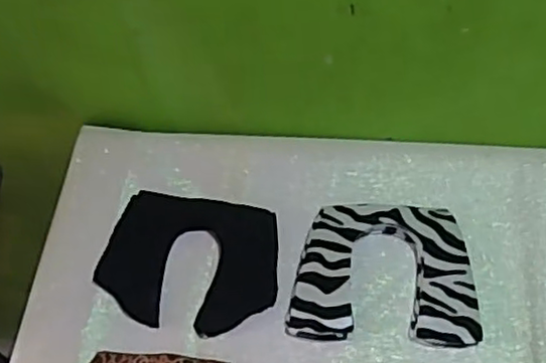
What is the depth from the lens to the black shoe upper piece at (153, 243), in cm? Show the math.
Edge pixels: (96, 265), (277, 265)
True size across the view ≈ 15.8 cm
Size in the image = 277 - 96 = 181 px
Focal length ≈ 690 px
Distance from the camera = focal length * true size / size in the image = 690 * 15.8 / 181 = 60.2 cm
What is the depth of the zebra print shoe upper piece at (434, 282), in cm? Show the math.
Edge pixels: (289, 300), (478, 300)
True size across the view ≈ 16.1 cm
Size in the image = 478 - 289 = 189 px
Distance from the camera = focal length * true size / size in the image = 690 * 16.1 / 189 = 58.8 cm
